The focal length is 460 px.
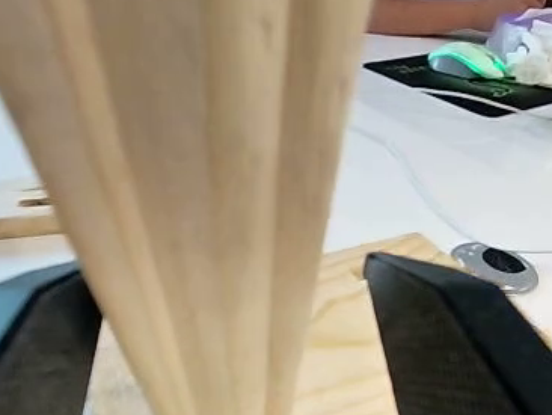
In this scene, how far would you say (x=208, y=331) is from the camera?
0.078 m

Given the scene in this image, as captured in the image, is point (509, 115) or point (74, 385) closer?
point (74, 385)

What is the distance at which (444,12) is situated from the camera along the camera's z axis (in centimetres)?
92.7

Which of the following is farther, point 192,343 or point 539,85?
point 539,85

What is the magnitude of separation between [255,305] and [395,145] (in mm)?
459

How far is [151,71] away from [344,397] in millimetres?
201

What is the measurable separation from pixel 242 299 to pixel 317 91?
0.036m

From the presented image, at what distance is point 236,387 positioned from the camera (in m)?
0.094

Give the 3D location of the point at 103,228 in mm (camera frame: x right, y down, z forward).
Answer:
(-23, 3, 59)

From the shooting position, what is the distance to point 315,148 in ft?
0.203

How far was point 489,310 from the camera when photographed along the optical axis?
7.2 cm

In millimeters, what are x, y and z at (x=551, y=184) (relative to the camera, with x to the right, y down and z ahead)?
(253, -19, 463)

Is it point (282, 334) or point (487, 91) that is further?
point (487, 91)

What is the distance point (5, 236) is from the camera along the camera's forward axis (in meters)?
0.321

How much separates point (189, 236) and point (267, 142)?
0.017 m

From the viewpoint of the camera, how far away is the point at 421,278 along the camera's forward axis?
0.081 metres

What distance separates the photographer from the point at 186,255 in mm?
65

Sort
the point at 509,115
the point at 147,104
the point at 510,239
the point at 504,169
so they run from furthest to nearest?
the point at 509,115
the point at 504,169
the point at 510,239
the point at 147,104

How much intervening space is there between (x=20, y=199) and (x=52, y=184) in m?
0.327

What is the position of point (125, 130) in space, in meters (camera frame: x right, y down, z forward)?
(-0.017, -0.009, 0.051)

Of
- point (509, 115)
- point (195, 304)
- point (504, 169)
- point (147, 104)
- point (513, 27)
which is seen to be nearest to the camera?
point (147, 104)

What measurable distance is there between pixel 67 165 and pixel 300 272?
1.64 inches

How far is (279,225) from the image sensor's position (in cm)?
6.8
